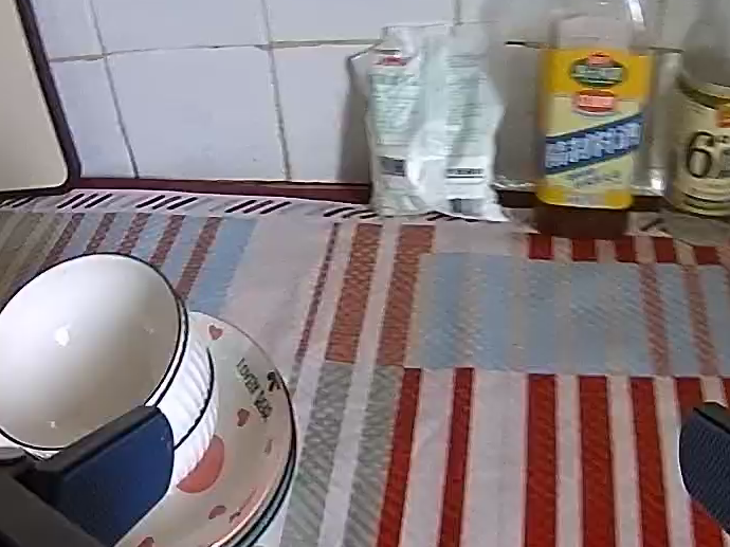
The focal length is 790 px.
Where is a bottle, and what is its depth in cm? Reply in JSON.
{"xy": [597, 62], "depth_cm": 49.8}
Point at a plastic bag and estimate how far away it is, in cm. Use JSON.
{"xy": [433, 106], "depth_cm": 57.9}
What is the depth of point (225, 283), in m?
0.57
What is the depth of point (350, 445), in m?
0.46
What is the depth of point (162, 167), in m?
0.67
